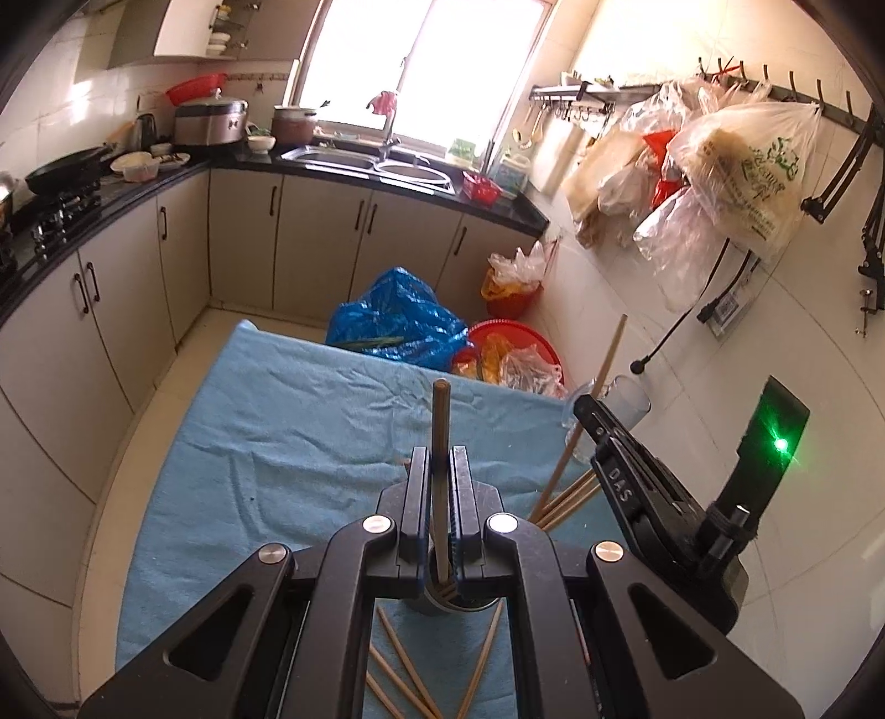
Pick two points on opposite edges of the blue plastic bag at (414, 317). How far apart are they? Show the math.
Real span ≈ 30.4 cm
Edges: (345, 302), (468, 330)
Span in the image = √((468 − 345)² + (330 − 302)²) = 126 px
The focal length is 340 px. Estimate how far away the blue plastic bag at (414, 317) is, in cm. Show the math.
Depth = focal length × real span / span in the image = 340 × 30.4 / 126 = 82.0 cm
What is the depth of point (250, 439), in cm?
37.5
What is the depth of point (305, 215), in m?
1.196
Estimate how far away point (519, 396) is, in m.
0.610
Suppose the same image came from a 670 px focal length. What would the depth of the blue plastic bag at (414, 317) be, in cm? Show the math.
Depth = focal length × real span / span in the image = 670 × 30.4 / 126 = 161.7 cm
